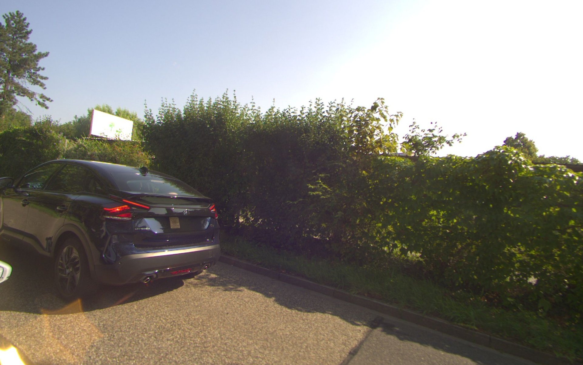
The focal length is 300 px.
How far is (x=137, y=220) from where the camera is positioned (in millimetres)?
2956

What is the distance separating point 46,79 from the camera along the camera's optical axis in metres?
40.3

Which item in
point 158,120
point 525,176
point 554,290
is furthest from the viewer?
point 158,120

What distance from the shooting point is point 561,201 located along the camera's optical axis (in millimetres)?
4207

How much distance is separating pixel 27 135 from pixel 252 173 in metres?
12.6

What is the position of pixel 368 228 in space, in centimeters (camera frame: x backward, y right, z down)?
(-584, 147, 70)

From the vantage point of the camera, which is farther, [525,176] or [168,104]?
[168,104]

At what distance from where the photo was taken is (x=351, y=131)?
242 inches

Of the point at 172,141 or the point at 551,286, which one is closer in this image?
the point at 551,286

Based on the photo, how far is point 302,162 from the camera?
20.1 ft

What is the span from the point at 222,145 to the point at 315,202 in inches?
108

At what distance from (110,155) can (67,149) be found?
2801mm

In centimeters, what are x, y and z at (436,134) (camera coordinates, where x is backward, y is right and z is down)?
(-479, 230, -86)

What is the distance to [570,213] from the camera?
408 cm

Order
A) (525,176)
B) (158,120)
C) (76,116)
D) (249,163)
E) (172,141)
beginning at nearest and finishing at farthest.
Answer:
(525,176), (249,163), (172,141), (158,120), (76,116)

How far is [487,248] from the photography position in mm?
4500

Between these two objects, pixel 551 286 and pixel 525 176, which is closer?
pixel 551 286

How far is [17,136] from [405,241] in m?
17.1

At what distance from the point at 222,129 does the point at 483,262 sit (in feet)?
19.6

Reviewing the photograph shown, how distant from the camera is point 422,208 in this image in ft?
16.3

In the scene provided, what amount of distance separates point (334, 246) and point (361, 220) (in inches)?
27.8

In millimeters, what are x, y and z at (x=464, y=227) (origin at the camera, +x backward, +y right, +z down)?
(-4706, 2694, 563)

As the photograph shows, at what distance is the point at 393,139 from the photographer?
5.67 m
